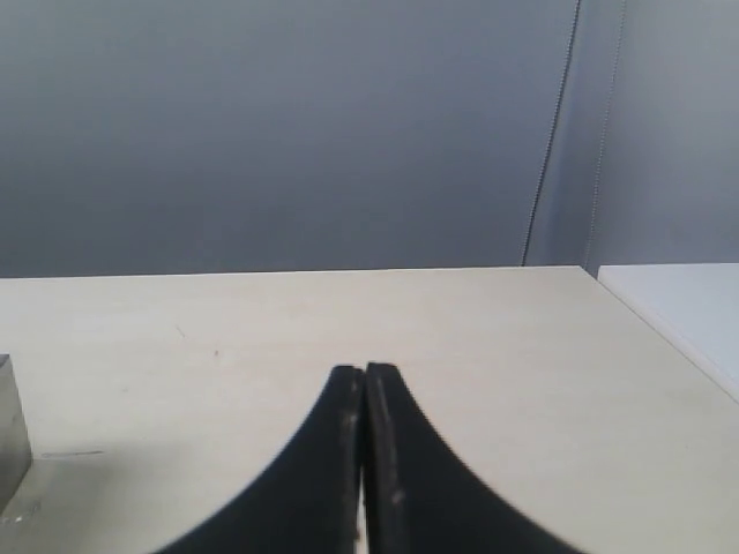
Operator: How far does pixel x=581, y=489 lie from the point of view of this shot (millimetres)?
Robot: 385 mm
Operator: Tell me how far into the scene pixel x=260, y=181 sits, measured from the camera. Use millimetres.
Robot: 819 mm
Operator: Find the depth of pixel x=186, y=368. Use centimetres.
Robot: 50.4 cm
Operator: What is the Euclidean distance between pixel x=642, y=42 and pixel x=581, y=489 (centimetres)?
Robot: 66.3 cm
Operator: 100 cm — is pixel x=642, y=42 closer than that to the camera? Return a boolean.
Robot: True
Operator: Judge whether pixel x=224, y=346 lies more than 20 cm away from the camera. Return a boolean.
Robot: True
